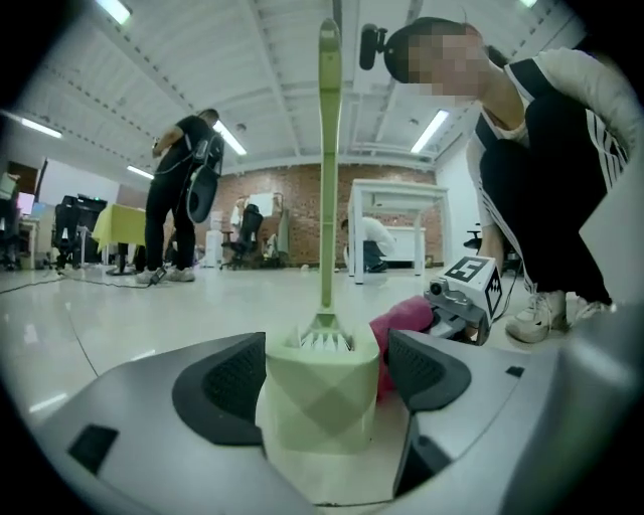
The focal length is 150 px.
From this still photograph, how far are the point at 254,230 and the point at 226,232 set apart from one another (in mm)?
462

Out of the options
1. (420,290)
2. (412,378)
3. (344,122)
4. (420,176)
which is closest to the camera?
(412,378)

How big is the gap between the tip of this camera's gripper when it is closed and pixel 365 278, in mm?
1320

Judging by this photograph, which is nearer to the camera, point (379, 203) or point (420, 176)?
point (379, 203)

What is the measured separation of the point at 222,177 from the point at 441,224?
19.210 feet

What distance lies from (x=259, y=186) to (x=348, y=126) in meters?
2.451

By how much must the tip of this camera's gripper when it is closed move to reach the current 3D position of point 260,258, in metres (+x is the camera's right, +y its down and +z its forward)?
(-1.304, -0.060, 2.674)

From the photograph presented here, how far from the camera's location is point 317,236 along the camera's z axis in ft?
10.858

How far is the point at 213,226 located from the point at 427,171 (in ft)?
18.186

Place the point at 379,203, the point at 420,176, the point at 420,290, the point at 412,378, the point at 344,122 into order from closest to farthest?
the point at 412,378, the point at 420,290, the point at 379,203, the point at 344,122, the point at 420,176

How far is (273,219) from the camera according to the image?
3.286m

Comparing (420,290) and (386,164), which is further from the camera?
(386,164)

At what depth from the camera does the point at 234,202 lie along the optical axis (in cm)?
336.6

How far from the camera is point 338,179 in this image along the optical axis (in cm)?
331.4

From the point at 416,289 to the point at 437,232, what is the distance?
3289 millimetres

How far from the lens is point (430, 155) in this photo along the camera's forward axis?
9.343ft

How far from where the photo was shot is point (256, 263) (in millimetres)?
2784

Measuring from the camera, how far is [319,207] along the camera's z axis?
3316mm

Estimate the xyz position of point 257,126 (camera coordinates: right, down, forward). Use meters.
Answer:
(-1.454, -2.736, 2.389)

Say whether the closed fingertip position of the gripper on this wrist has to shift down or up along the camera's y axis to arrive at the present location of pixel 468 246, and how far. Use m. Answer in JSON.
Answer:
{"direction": "up", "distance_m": 0.226}

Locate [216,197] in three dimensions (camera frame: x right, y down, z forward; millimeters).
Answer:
(-2957, -1627, 3388)

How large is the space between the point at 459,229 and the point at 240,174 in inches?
212.44

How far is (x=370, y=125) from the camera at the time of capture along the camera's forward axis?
247.8cm

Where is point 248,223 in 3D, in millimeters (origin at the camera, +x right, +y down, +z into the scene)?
(-1358, -592, 2395)

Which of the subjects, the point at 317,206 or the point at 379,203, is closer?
the point at 379,203

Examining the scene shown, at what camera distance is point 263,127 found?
245.1cm

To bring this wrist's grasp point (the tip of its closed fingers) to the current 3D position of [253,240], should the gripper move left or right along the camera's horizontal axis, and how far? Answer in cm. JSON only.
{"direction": "left", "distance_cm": 129.7}
